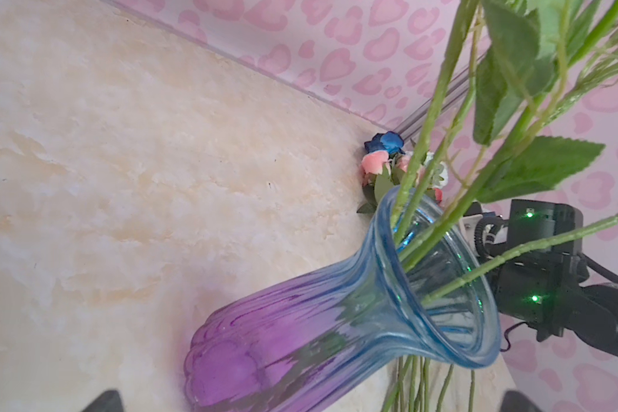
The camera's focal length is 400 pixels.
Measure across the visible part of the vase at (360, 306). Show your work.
Real size ≈ 22.7 cm
Edges: (184, 372), (476, 263)
Size in the image = √((476 - 184)² + (372 - 263)²) = 312 px
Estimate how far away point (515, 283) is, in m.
0.43
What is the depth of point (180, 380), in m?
0.31
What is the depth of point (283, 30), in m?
0.64
